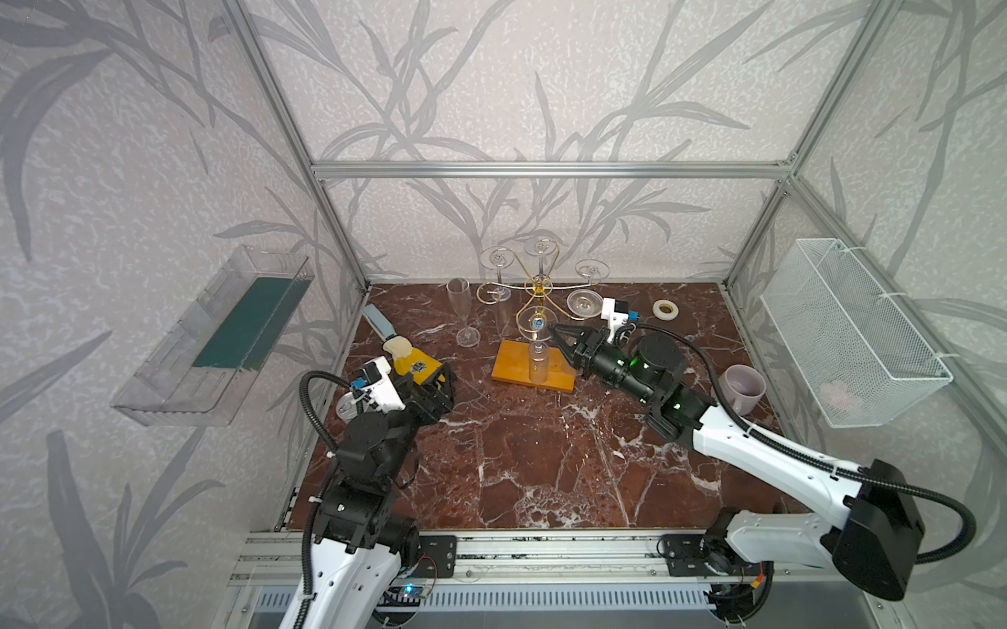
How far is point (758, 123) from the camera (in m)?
0.904
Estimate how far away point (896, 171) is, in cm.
72.3
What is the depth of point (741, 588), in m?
0.727
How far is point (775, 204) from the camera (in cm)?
103.0
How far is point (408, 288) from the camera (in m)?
1.244
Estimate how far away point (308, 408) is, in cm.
48.3
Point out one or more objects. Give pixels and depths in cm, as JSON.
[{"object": "white tape roll", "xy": [663, 310], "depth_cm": 116.2}, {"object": "back-centre clear wine glass", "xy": [537, 247], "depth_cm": 83.0}, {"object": "white wire basket", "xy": [866, 356], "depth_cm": 63.6}, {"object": "back-right clear wine glass", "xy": [592, 271], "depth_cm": 80.0}, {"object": "back-left clear wine glass", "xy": [495, 260], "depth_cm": 79.6}]
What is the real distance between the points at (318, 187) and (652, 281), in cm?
99.5
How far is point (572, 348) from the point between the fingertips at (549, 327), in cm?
6.9
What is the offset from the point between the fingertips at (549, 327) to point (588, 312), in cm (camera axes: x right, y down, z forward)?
7.5, -2.6, 3.7
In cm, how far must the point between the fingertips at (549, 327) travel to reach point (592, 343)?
10.1
